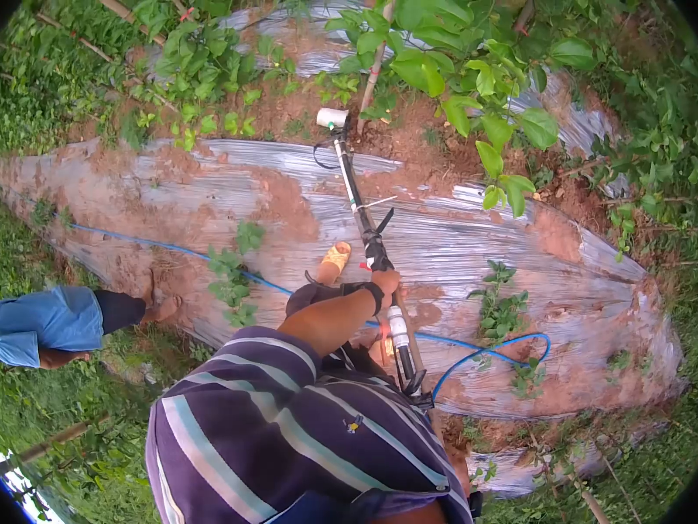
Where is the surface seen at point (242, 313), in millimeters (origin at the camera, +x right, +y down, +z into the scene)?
(-467, 227, 1105)

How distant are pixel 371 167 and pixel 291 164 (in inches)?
14.76

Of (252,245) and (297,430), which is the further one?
(252,245)

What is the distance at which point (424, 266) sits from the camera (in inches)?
47.45

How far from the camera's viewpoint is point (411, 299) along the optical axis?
4.028 ft

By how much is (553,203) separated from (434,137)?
743mm

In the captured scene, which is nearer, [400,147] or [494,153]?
[494,153]

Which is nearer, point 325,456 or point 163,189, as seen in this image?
point 325,456

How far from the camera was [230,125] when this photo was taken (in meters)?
0.80

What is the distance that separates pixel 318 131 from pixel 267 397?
3.987 ft

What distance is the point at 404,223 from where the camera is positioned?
3.996ft

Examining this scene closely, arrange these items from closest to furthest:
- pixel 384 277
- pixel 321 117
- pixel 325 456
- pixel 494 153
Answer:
1. pixel 325 456
2. pixel 494 153
3. pixel 384 277
4. pixel 321 117

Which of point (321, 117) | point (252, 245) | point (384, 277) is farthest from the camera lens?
point (252, 245)

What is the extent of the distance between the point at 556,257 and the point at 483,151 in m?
1.25

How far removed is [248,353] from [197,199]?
1345 millimetres

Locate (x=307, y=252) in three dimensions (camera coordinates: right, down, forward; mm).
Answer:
(-192, -45, 1250)

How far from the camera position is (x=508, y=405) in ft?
4.10

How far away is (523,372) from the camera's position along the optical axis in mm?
1093

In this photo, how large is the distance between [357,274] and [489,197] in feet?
2.90

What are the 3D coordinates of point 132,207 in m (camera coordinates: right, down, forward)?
(-1.454, -0.349, 1.348)

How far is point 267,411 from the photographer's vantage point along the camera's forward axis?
0.17 metres

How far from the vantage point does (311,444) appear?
0.17m

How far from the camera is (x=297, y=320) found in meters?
0.40
